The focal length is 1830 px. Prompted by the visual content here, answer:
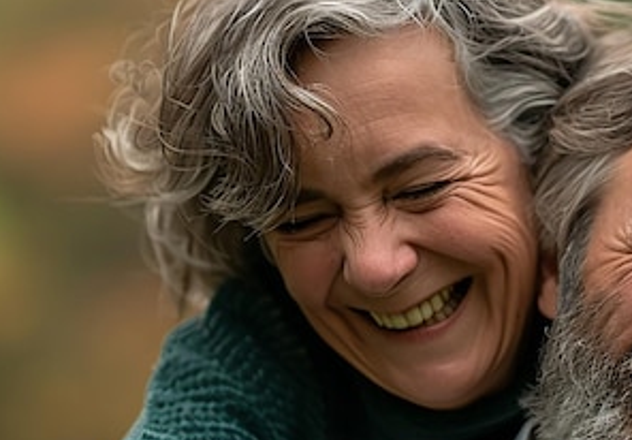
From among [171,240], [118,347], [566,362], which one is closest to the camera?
[566,362]

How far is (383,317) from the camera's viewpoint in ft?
9.51

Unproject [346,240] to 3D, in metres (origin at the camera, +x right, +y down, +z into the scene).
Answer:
(0.05, 0.03, 2.84)

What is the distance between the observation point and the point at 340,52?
2.85 meters

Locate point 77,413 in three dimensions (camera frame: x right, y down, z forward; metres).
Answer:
(-1.43, 1.17, 11.17)

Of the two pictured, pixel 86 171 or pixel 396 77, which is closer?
pixel 396 77

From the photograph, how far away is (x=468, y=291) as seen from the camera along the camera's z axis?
2.93 m

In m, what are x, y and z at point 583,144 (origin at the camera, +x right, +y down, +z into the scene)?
(0.42, -0.12, 2.84)

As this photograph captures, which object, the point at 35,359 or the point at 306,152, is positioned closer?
the point at 306,152

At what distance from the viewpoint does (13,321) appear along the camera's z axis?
11593mm

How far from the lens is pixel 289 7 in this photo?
2875 mm

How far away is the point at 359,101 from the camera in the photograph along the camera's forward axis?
2809 millimetres

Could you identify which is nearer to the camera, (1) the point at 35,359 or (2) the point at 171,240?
(2) the point at 171,240

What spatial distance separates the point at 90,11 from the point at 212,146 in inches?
355

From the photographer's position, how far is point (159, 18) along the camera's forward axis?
355 cm

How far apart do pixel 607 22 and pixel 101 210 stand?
854 cm

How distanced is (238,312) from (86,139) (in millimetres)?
8799

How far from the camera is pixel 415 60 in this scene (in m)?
2.87

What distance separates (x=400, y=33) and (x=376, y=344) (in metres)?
0.50

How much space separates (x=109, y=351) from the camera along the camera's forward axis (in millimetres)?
11205

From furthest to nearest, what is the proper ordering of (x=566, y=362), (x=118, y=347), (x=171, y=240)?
(x=118, y=347) > (x=171, y=240) > (x=566, y=362)

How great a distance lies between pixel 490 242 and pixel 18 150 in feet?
30.5

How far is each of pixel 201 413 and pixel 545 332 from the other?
0.56 metres
